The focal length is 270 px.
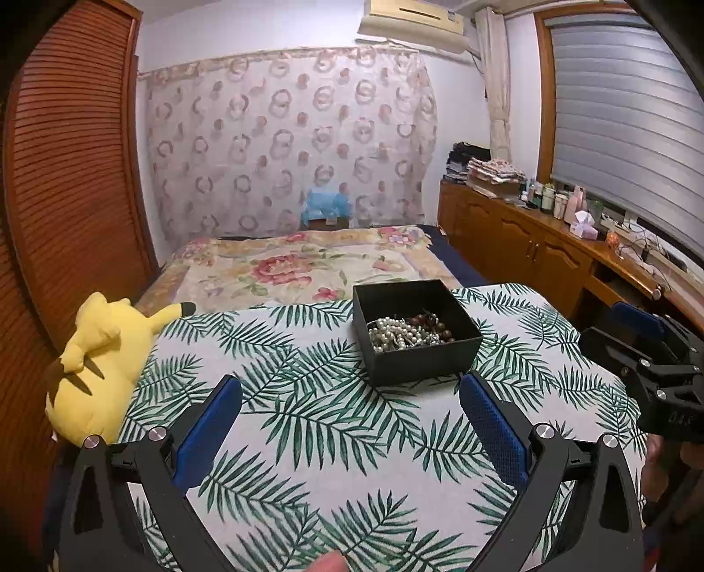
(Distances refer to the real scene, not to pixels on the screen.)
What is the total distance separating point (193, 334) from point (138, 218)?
1058mm

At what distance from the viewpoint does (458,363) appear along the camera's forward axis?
29.2cm

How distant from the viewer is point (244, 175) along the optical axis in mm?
1782

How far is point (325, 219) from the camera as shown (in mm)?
1959

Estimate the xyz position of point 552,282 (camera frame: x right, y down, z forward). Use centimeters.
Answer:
(105.2, -8.8, 113.8)

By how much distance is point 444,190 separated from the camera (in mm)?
2091

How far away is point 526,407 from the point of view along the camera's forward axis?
0.827 ft

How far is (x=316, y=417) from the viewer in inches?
10.12

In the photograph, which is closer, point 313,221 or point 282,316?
point 282,316

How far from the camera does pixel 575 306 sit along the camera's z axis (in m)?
0.994

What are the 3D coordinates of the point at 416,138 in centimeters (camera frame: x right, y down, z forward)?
(52.0, -128.9, 185.1)

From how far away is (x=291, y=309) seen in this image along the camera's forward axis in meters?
0.411

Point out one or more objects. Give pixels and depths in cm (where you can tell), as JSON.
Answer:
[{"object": "yellow plush", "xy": [101, 352]}, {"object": "bed", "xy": [307, 263], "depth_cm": 119.0}, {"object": "palm-print worktop", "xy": [307, 440], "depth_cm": 23.4}, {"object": "open black box", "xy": [422, 360], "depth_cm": 27.5}]

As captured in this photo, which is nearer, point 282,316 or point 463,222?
point 282,316

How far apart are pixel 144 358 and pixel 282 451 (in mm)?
512

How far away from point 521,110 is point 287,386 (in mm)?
2342

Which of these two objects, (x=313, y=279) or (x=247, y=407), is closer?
(x=247, y=407)

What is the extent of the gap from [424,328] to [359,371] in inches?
4.34
